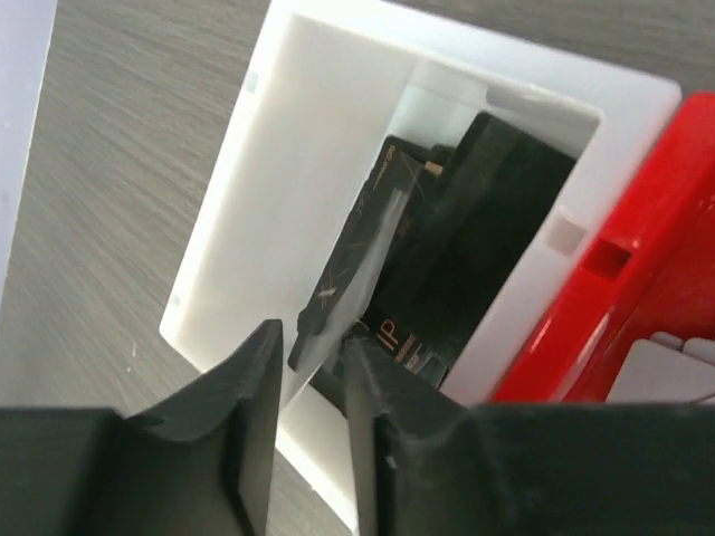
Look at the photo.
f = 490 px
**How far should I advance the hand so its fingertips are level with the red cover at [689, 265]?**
1.3 cm.

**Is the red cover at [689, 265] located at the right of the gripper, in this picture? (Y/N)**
Y.

